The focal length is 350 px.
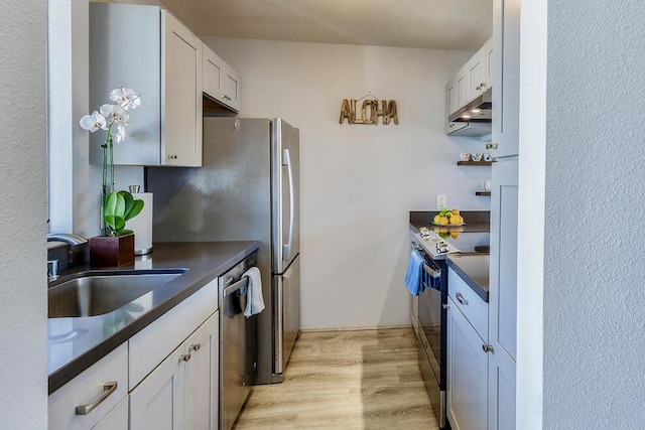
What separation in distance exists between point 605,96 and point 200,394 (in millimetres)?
1529

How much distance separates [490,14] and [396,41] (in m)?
0.75

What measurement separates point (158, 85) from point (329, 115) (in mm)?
1580

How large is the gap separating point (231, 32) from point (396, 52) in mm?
1405

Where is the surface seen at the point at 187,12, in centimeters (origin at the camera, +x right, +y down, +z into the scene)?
(-96, -144, 248)

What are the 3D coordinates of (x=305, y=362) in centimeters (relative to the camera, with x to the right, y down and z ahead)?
(-12, 105, 251)

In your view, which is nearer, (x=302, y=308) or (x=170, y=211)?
(x=170, y=211)

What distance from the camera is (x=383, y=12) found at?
2.42m

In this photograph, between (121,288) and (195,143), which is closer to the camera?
(121,288)

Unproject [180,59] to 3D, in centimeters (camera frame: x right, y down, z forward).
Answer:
(-75, -82, 186)

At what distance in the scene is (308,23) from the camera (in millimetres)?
2615

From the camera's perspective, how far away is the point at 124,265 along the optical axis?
1555mm

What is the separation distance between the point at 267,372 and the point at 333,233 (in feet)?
4.19

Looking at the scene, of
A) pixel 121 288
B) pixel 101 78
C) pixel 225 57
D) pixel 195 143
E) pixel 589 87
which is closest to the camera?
pixel 589 87

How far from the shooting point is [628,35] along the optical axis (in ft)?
2.06

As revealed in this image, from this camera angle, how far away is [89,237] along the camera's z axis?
1.66 metres

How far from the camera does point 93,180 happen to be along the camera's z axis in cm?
170

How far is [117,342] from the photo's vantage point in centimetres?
82

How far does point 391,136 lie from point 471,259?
5.51ft

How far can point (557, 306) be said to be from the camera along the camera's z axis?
0.62m

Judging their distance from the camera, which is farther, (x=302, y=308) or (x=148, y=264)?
(x=302, y=308)

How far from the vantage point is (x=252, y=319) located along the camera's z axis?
2.16 meters

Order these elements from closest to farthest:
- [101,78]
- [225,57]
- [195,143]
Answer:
[101,78], [195,143], [225,57]
